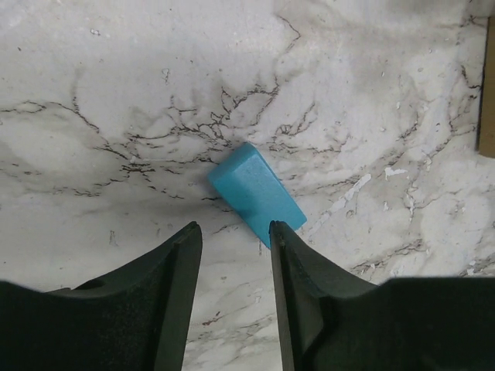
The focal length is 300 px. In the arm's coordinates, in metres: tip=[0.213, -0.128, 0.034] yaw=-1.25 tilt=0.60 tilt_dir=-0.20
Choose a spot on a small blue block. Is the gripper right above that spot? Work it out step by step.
Small blue block: at (244, 179)
Where the gripper would land: (222, 206)
Gap right in the picture ≈ 0.009 m
Gap up in the picture ≈ 0.019 m
Picture right, in the arm's axes = (cos(yaw), sin(yaw)) = (cos(-1.25), sin(-1.25)) = (0.315, -0.949)
Picture up, in the arm's axes = (-sin(yaw), cos(yaw)) = (0.949, 0.315)
Move = gap right × picture right + gap up × picture up = 0.009 × (0.315, -0.949) + 0.019 × (0.949, 0.315) = (0.021, -0.003) m
New position = tip + move = (0.213, -0.128) + (0.021, -0.003) = (0.234, -0.131) m
Distance to move = √(0.021² + (-0.003)²) = 0.021 m
Lined up (within 0.02 m)? 0.021 ≥ 0.02, so no
